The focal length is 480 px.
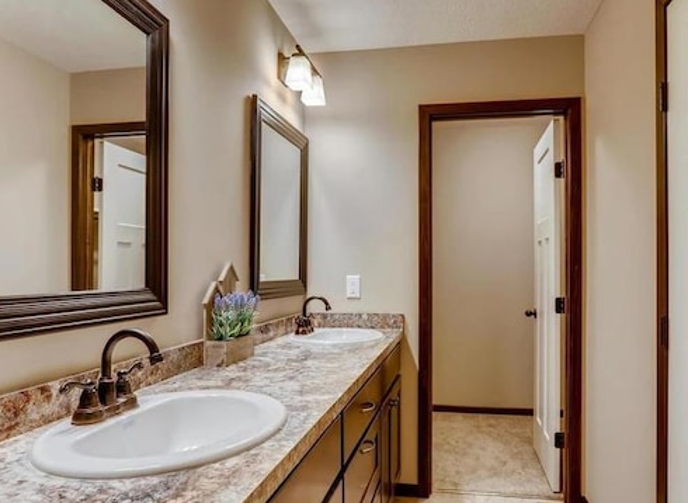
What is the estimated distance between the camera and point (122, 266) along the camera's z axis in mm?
1297

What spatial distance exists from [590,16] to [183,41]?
185cm

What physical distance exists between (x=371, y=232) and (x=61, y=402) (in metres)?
1.79

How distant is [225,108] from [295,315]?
112 cm

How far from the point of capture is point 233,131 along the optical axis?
192 cm

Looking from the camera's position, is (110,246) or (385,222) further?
(385,222)

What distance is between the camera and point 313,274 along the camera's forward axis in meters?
2.71

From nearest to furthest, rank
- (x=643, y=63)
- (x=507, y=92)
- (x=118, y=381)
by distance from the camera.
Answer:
(x=118, y=381)
(x=643, y=63)
(x=507, y=92)

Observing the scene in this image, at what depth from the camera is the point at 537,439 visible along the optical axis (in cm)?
292

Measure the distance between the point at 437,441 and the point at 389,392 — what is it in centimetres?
132

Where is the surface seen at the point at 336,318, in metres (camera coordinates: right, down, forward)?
(-0.04, 0.36, 2.62)

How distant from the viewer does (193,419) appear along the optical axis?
117cm

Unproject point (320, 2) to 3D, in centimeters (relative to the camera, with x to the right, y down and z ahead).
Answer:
(-10, -113, 222)

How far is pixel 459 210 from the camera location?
3889 mm

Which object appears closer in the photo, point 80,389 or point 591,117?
point 80,389

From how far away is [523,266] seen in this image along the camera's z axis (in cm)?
377

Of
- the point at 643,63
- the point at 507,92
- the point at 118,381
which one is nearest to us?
the point at 118,381

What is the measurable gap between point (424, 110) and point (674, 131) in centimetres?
137

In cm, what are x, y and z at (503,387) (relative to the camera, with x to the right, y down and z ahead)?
(127, 108, 378)

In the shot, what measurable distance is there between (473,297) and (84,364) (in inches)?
125

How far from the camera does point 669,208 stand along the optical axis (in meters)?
1.42

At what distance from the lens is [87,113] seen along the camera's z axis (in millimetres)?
1184
